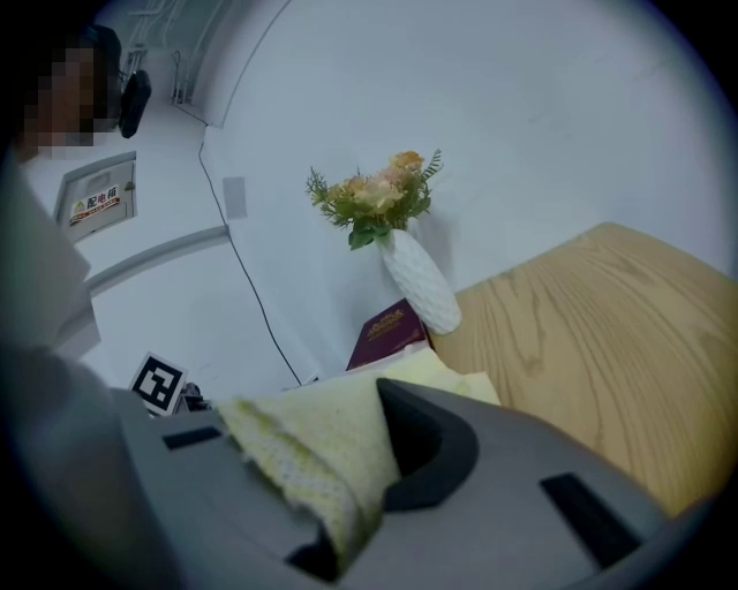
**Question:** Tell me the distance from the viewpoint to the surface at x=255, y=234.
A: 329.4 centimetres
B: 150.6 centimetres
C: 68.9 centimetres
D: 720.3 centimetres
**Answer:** C: 68.9 centimetres

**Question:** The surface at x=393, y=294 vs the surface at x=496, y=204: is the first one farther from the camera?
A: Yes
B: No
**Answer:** A: Yes

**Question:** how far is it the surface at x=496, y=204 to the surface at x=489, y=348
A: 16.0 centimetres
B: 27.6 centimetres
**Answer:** B: 27.6 centimetres

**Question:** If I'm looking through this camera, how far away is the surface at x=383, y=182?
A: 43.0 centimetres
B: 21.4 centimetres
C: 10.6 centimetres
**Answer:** B: 21.4 centimetres

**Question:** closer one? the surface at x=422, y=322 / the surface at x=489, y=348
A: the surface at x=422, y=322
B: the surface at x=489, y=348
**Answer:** B: the surface at x=489, y=348

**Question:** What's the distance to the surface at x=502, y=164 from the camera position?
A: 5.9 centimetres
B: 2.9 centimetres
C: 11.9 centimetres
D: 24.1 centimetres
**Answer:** D: 24.1 centimetres

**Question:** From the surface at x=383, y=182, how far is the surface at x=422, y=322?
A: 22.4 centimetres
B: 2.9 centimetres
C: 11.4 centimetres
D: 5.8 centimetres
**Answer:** A: 22.4 centimetres

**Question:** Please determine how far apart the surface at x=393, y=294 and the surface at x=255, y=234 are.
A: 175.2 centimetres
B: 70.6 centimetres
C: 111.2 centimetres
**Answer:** B: 70.6 centimetres

